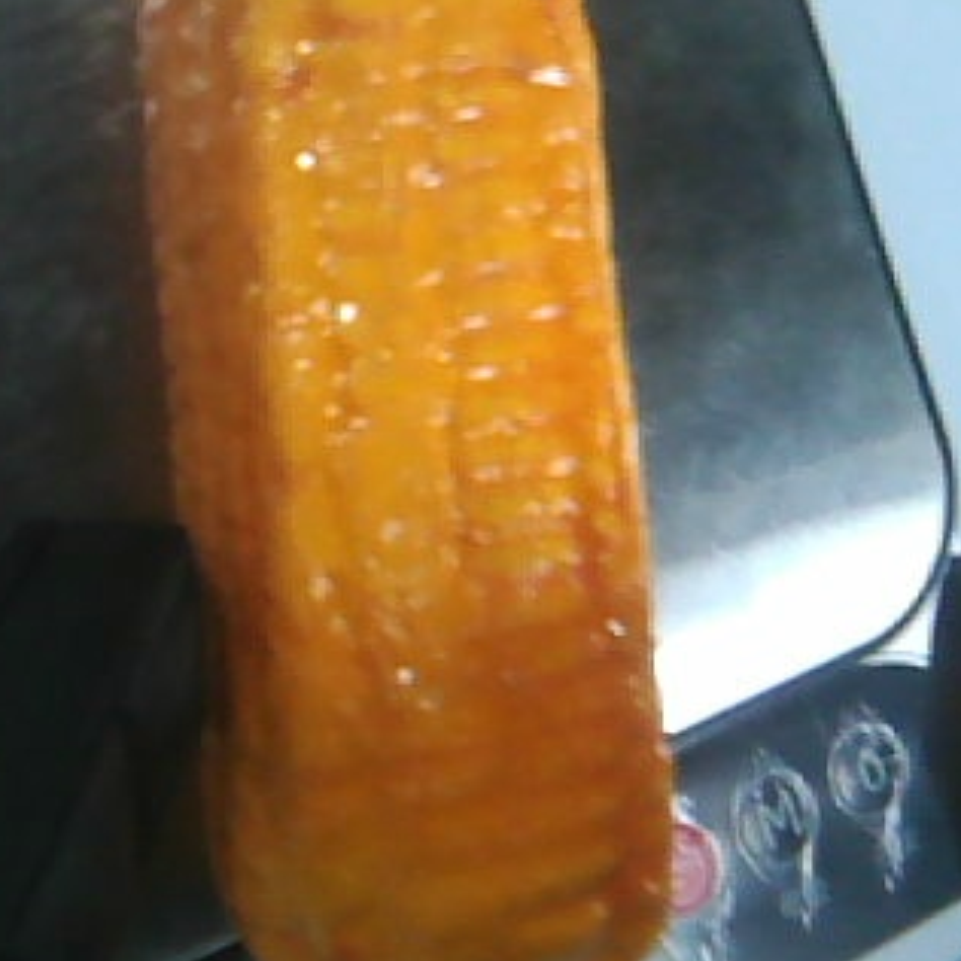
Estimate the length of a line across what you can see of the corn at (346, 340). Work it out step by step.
Actual size: about 3.9 cm
Endpoints: (169, 358), (617, 313)
Size in pixels = sqrt((617 - 169)^2 + (358 - 313)^2) = 450 px
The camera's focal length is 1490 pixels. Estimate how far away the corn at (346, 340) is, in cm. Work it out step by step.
Depth = focal length * actual size / size in pixels = 1490 * 3.9 / 450 = 12.9 cm
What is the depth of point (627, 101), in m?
0.177
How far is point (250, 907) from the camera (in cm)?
11.9
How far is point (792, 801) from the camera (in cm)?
18.8
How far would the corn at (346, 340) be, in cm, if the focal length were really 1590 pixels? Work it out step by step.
Depth = focal length * actual size / size in pixels = 1590 * 3.9 / 450 = 13.8 cm
